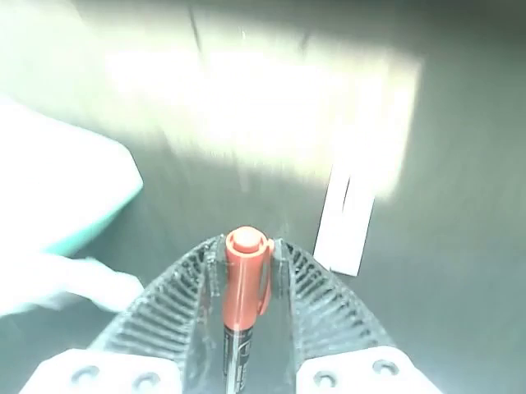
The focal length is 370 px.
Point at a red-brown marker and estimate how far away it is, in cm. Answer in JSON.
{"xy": [249, 249], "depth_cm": 13.1}
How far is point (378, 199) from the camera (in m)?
0.292
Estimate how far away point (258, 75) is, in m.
0.297
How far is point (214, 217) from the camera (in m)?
0.281
